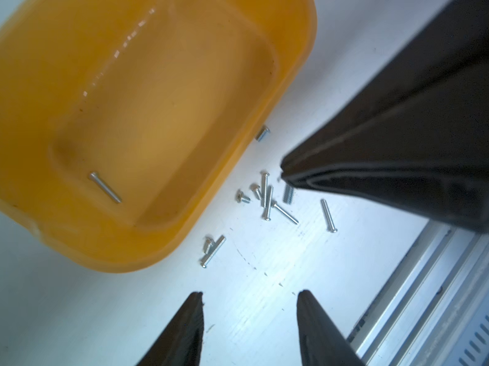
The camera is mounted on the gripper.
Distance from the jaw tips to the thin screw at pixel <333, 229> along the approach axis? 110 millimeters
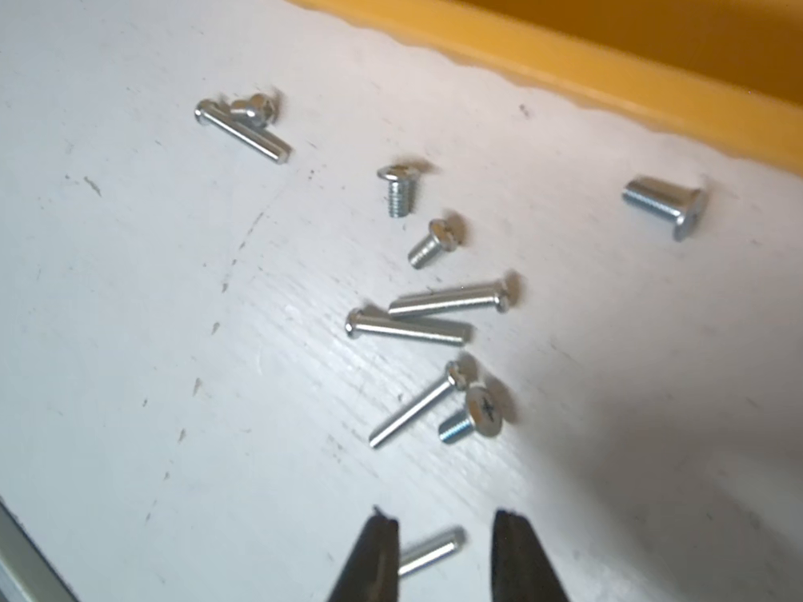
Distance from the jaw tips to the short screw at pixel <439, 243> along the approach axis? 58 millimeters
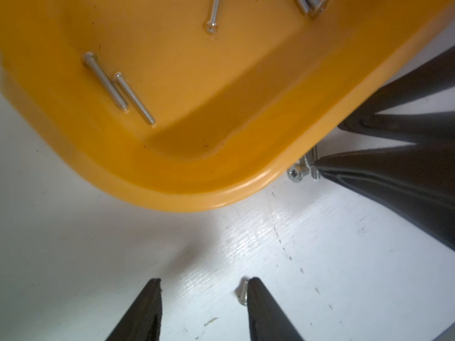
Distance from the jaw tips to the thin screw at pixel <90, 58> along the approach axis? 67 millimeters
